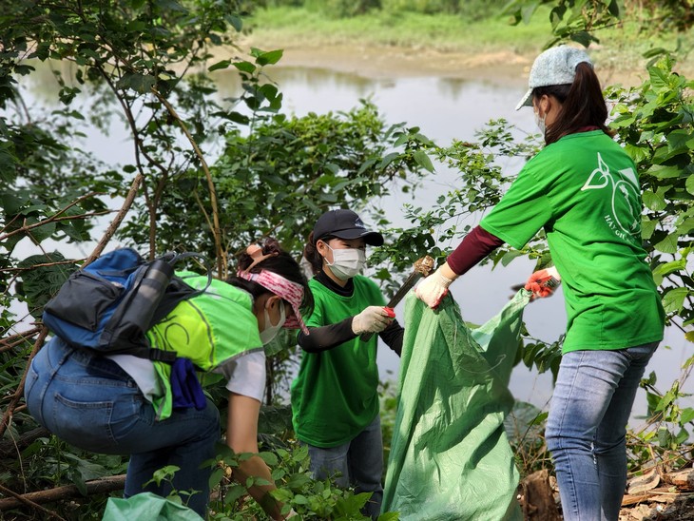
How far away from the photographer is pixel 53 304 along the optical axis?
77.4 inches

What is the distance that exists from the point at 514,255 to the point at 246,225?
1544mm

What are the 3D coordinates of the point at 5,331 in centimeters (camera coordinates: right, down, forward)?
(-120, 25, 302)

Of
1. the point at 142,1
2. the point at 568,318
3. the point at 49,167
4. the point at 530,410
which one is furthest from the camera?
the point at 49,167

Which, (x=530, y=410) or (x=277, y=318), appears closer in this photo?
(x=277, y=318)

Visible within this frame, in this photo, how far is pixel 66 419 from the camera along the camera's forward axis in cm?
201

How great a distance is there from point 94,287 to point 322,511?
802 millimetres

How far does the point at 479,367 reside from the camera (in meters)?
2.72

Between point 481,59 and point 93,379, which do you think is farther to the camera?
point 481,59

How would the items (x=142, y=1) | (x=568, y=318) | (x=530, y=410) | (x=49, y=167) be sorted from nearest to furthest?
(x=568, y=318) < (x=142, y=1) < (x=530, y=410) < (x=49, y=167)

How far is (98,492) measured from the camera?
2781 millimetres

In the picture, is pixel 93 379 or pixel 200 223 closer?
pixel 93 379

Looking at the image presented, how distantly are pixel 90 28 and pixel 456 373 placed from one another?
223cm

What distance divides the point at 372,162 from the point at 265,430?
121 cm

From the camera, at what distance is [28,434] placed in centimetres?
284

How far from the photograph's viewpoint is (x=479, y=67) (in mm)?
13242

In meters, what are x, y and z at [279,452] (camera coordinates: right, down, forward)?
(-0.19, 0.53, 2.36)

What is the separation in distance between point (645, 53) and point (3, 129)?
293 cm

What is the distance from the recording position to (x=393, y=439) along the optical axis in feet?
9.09

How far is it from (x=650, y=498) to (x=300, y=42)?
46.4ft

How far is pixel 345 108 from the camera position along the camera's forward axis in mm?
10766

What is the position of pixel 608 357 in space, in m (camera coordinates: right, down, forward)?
(0.69, 0.26, 2.27)

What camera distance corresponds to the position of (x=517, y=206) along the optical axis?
229 cm
